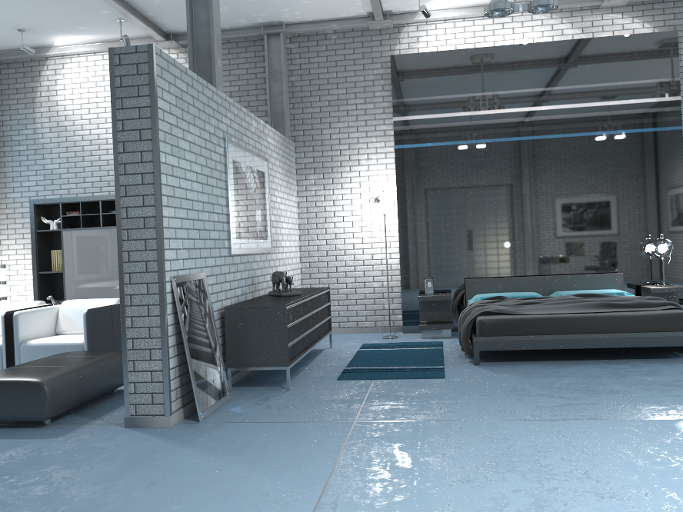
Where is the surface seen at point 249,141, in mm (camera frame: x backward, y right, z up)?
(-6671, -902, 1121)

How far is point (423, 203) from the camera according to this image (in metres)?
8.51

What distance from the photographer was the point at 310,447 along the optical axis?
12.7 ft

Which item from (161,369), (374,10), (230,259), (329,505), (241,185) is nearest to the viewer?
(329,505)

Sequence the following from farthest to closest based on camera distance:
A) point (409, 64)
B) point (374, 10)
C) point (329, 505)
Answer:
point (409, 64) > point (374, 10) > point (329, 505)

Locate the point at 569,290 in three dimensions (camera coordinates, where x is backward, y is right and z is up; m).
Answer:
(-7.93, 2.64, -0.40)

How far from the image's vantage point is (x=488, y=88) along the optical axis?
837cm

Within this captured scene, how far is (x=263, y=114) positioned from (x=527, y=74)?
3366 mm

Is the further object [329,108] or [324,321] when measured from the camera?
[329,108]

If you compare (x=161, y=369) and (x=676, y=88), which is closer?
(x=161, y=369)

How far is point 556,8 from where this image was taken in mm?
5974

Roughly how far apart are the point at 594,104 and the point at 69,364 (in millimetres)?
6508

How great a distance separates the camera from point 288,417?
180 inches

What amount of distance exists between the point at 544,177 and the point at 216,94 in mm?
4396

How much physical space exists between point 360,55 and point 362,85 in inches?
15.2

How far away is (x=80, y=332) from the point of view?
269 inches

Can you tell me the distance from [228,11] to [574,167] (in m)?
4.57

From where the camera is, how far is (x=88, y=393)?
5036mm

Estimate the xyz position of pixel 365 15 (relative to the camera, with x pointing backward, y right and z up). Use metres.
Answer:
(-8.46, 0.30, 2.99)

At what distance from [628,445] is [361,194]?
5.58 meters

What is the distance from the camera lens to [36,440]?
14.0 ft

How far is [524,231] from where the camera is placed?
328 inches
